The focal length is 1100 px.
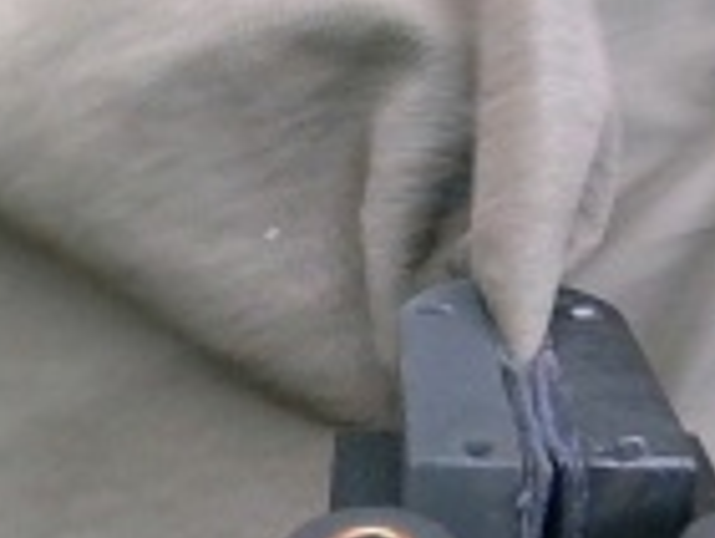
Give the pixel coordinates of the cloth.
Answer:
[540,251]

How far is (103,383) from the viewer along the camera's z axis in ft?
0.592

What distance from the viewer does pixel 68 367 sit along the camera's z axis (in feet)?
0.593

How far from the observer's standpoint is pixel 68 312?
0.183 m

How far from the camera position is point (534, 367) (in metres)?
0.099
